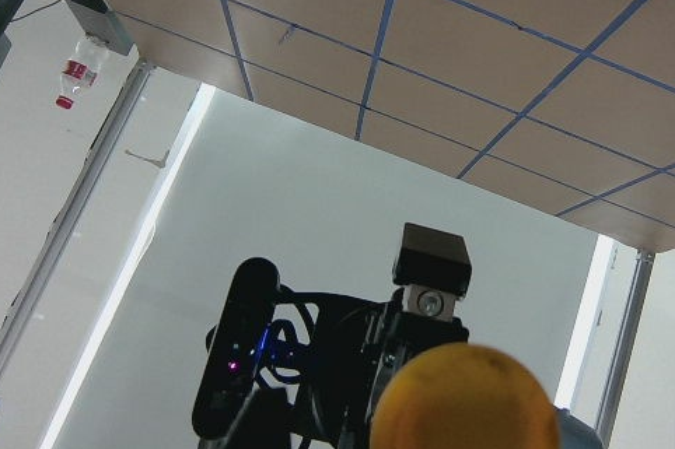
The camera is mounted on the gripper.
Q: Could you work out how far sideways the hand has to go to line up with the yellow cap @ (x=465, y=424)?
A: Left 0.5 centimeters.
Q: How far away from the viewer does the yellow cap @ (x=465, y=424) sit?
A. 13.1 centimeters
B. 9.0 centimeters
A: A
